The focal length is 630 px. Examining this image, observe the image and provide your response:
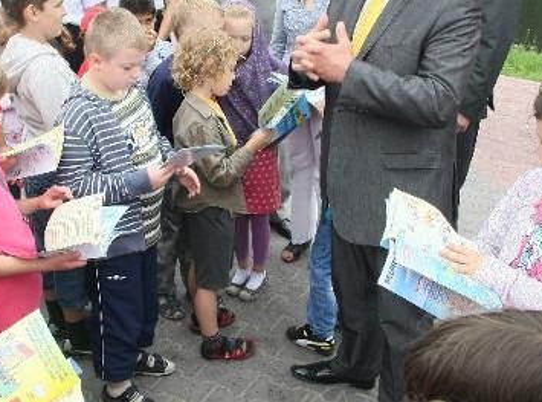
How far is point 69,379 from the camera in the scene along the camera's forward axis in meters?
1.69

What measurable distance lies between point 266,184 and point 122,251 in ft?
3.78

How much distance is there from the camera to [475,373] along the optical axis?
3.48ft

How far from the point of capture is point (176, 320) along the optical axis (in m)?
3.88

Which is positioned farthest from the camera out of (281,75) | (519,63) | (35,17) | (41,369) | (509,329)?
(519,63)

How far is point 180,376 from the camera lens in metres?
3.37

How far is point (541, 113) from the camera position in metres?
2.11

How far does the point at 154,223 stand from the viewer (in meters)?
3.07

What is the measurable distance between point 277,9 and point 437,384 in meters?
3.85

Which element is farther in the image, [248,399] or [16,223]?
[248,399]

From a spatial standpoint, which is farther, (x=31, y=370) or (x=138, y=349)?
(x=138, y=349)

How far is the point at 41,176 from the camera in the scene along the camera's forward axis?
2.85 meters

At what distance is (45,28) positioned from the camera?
3.13 metres

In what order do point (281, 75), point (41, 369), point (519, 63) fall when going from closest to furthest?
1. point (41, 369)
2. point (281, 75)
3. point (519, 63)

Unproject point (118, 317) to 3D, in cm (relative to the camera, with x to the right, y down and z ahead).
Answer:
(-70, 53, 294)

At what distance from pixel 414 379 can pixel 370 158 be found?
1.69 meters

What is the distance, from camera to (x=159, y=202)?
309 centimetres

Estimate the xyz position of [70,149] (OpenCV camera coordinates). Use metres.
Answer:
(-0.86, -0.23, 2.69)

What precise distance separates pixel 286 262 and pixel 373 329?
4.59 ft

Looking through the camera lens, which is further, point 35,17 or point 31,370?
point 35,17

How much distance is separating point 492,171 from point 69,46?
14.4 ft

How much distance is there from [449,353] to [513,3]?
3.01m

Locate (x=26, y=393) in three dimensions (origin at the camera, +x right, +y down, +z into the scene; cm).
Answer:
(-63, 49, 166)
